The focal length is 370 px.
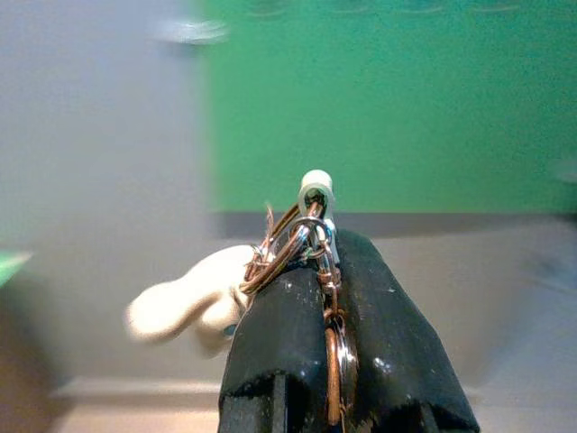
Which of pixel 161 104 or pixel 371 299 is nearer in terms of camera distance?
pixel 371 299

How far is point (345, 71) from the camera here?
45.8 centimetres

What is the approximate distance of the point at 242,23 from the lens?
42.8 cm

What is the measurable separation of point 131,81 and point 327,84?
0.26 metres

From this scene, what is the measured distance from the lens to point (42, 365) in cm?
78.3

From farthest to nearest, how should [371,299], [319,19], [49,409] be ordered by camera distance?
[49,409]
[319,19]
[371,299]

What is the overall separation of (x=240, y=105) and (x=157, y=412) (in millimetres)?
750

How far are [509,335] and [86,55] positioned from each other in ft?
3.06

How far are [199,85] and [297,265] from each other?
1.502 ft

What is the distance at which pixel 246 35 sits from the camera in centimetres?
43.5

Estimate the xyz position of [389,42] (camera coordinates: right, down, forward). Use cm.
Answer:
(11.7, -20.8, 43.8)

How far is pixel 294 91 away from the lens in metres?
0.47

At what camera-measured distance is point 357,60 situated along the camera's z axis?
450 millimetres

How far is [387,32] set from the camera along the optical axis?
432 mm

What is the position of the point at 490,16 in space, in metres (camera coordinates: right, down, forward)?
(0.228, -0.230, 0.421)

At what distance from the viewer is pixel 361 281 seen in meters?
0.07

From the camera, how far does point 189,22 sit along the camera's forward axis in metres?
0.43

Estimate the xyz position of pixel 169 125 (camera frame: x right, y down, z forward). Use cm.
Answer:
(-17.4, -12.8, 51.7)

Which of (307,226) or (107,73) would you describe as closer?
(307,226)

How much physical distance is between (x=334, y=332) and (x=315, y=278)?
0.038ft

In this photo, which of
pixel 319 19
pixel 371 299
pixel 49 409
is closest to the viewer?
pixel 371 299

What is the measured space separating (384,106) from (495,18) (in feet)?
0.50

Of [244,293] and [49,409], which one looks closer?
[244,293]
